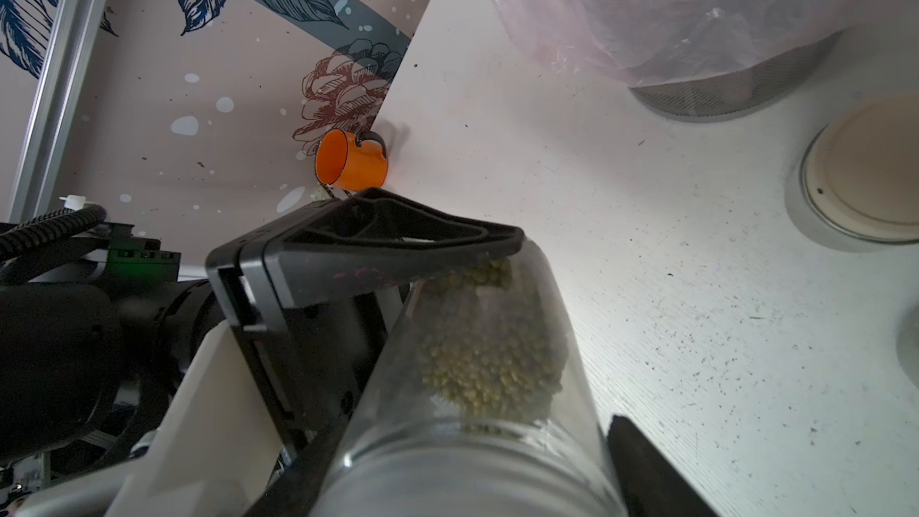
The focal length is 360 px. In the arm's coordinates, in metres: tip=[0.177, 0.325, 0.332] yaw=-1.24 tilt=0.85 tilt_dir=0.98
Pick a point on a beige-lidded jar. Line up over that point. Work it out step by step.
Beige-lidded jar: at (897, 169)
Where the gripper would land: (661, 338)
Error right in the image ≈ 0.144 m
Error up in the image ≈ 0.102 m
Image right, in the arm's axes = (cos(yaw), sin(yaw)) = (cos(-1.24), sin(-1.24)) = (0.325, -0.946)
Image up, in the arm's axes = (-sin(yaw), cos(yaw)) = (0.946, 0.325)
Move = error right × image right + error up × image up = 0.144 × (0.325, -0.946) + 0.102 × (0.946, 0.325) = (0.143, -0.103) m
Target = tip + move = (0.177, 0.325) + (0.143, -0.103) = (0.320, 0.222) m
Length of the move = √(0.143² + (-0.103)²) = 0.176 m
Already lined up (within 0.02 m)? 0.176 ≥ 0.02, so no
